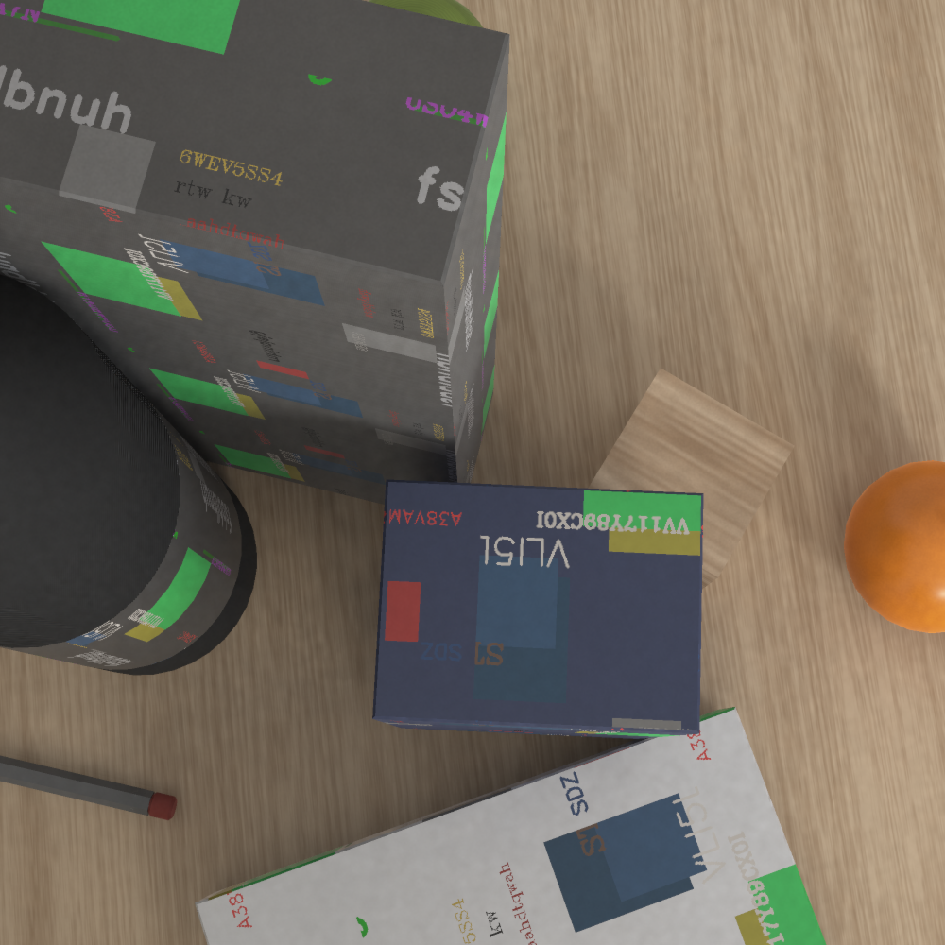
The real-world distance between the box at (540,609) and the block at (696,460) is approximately 5.5 in.
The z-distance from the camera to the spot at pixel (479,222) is 13.2 in.
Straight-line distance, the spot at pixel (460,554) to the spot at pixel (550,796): 5.7 in.
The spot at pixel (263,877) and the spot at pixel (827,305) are 12.3 in apart.
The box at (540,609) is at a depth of 16.4 in.
